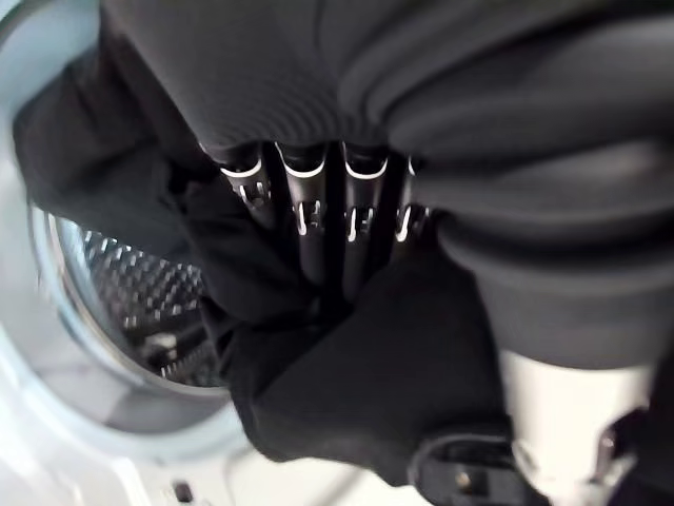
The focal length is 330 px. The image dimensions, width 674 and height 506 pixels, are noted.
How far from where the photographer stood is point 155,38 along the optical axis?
61 mm

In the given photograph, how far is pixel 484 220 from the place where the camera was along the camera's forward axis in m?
0.07

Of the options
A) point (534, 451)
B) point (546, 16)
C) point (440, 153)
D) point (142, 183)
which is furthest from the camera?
point (142, 183)

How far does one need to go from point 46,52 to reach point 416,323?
0.29 metres

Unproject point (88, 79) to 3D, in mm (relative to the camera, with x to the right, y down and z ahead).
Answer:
(-122, -92, 155)

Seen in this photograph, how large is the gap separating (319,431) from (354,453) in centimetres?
1.5

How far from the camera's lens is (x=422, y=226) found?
10.5 centimetres

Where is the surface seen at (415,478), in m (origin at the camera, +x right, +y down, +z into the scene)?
(0.026, 0.075, 0.120)

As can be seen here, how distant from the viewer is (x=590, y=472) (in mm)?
94

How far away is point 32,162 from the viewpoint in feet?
0.58

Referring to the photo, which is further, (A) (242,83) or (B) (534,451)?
(B) (534,451)

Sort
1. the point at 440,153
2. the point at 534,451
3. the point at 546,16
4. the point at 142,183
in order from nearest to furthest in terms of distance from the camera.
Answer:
the point at 546,16 → the point at 440,153 → the point at 534,451 → the point at 142,183

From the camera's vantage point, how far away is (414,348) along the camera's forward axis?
0.363ft

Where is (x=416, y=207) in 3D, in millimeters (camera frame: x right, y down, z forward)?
(22, -20, 100)

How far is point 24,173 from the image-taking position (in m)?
0.18

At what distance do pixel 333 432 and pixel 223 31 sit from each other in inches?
4.59

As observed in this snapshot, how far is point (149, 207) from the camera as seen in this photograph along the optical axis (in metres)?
0.15

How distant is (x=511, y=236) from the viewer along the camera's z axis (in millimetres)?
64

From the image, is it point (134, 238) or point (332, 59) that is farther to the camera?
point (134, 238)

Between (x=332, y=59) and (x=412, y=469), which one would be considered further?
(x=412, y=469)

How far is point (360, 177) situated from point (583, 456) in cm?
9.8

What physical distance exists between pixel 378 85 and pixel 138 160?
143 millimetres

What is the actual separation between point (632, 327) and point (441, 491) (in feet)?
0.30
